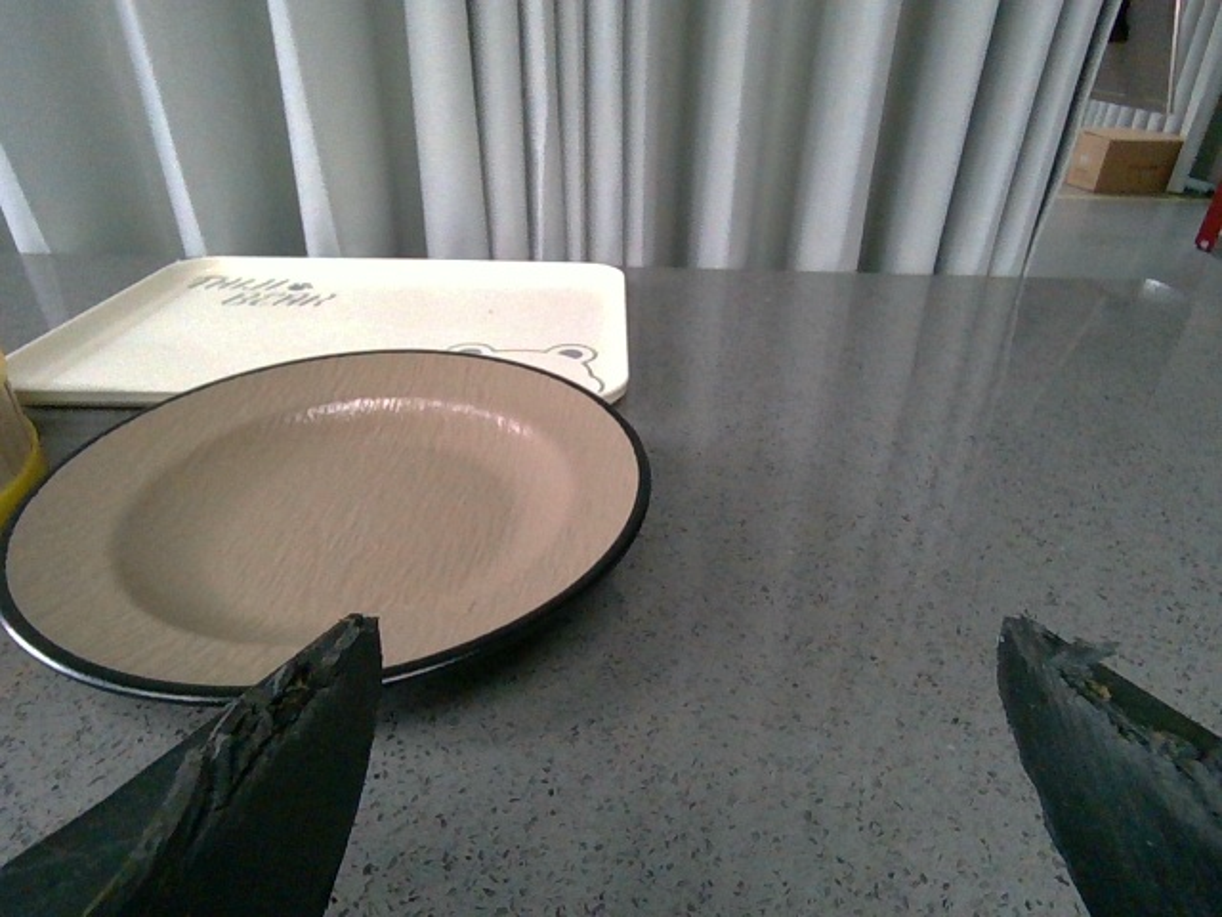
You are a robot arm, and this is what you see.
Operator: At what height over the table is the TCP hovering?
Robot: 12.5 cm
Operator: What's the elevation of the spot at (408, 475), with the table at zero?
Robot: 2.1 cm
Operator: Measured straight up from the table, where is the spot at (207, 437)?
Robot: 4.3 cm
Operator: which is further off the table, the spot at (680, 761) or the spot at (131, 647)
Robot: The spot at (131, 647)
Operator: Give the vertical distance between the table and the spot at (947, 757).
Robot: 0.0 cm
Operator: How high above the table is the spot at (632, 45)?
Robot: 18.6 cm
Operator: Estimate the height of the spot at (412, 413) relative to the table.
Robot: 3.5 cm
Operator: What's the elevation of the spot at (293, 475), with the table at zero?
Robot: 2.5 cm
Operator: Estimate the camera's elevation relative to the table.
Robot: 19.5 cm
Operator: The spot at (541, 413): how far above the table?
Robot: 4.4 cm
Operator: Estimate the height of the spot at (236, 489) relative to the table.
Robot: 2.7 cm
